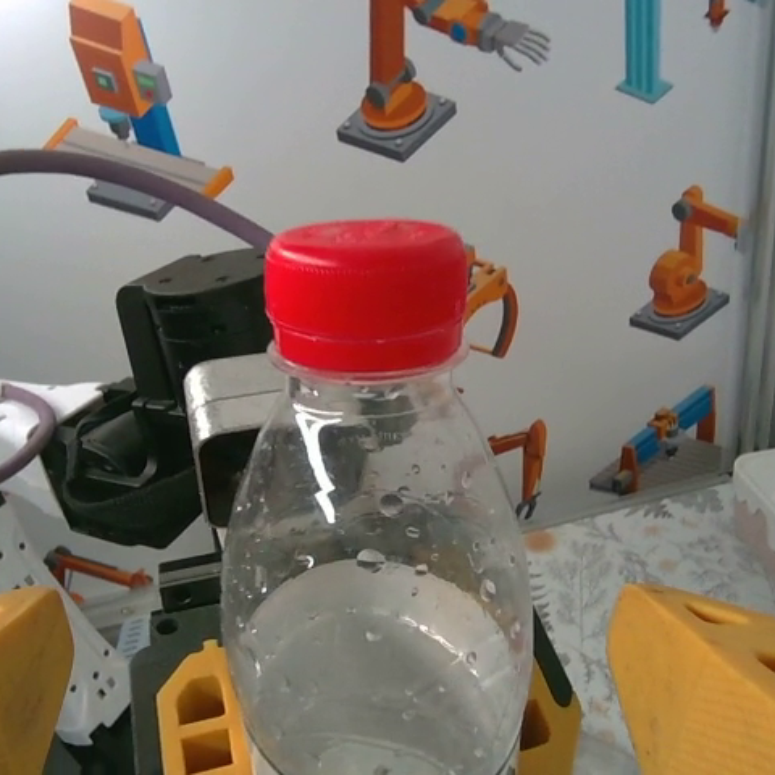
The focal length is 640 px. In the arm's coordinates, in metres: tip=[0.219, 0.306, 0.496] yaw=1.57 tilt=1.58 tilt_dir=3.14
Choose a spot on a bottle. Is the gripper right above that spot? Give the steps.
Bottle: pixel (378, 601)
Spot straight below the gripper: (354, 678)
Offset right in the picture ≈ 0.005 m
Offset up in the picture ≈ 0.007 m
Picture right, in the arm's axes = (cos(yaw), sin(yaw)) = (cos(1.57), sin(1.57)) = (0.001, 1.000)
Picture up, in the arm's axes = (-sin(yaw), cos(yaw)) = (-1.000, 0.001)
Move = offset right × picture right + offset up × picture up = 0.005 × (0.001, 1.000) + 0.007 × (-1.000, 0.001) = (-0.007, 0.005) m
Target = tip + move = (0.219, 0.306) + (-0.007, 0.005) = (0.212, 0.311) m
Length of the move = √((-0.007)² + 0.005²) = 0.009 m
Lined up (within 0.02 m)? 0.009 < 0.02, so yes
